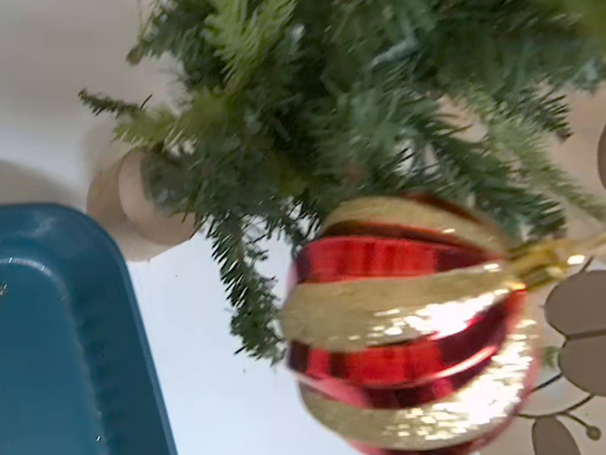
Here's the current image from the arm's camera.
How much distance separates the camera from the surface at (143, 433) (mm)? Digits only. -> 324
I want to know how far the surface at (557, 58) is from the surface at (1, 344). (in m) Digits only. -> 0.333
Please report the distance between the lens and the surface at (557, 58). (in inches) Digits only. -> 8.7
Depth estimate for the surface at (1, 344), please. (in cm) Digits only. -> 31.1
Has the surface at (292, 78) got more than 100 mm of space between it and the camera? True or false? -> true
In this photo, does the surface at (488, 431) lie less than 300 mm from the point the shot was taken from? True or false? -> true
